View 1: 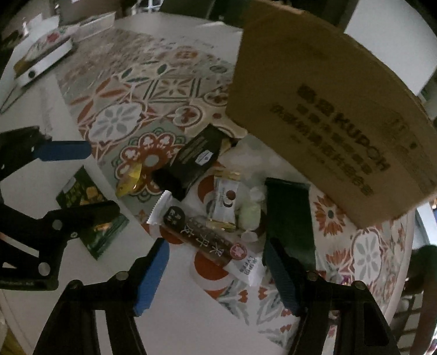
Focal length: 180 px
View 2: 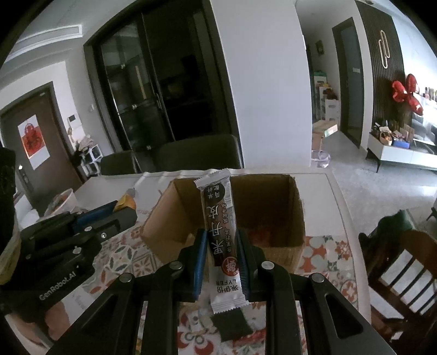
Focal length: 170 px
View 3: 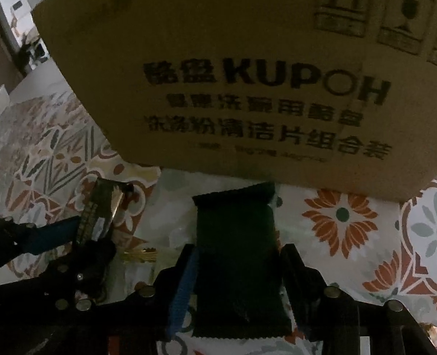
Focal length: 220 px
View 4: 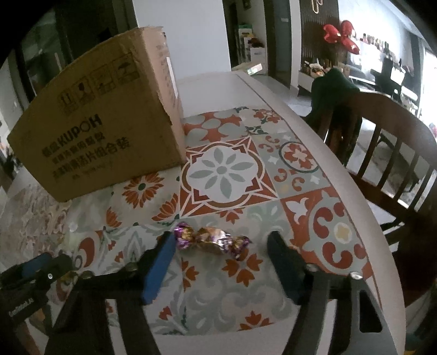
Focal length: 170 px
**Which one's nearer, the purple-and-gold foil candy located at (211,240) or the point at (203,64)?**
The purple-and-gold foil candy located at (211,240) is closest.

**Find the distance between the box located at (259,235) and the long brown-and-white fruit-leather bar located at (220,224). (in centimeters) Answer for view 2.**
25.3 cm

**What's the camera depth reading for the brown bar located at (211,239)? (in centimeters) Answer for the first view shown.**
13.3 cm from the camera.

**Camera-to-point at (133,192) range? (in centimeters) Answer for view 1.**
It's 15.8 cm away.

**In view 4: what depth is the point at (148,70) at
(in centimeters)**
The depth is 9.6 cm.

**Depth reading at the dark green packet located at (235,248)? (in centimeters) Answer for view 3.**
Around 11.6 cm.

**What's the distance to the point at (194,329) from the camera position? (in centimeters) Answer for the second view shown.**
21.0 cm or so.

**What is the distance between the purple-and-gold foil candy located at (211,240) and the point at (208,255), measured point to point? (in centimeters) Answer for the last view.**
Around 1.9 cm, point to point.

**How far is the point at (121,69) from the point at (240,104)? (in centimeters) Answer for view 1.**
About 26.0 cm apart.

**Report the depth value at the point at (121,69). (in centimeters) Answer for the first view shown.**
Somewhere near 26.4 cm.

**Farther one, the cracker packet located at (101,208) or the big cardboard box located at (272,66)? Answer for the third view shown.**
Farther: the cracker packet

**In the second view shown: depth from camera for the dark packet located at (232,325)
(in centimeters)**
Roughly 20.5 cm.

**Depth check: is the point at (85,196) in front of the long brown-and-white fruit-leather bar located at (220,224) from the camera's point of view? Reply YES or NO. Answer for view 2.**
NO.

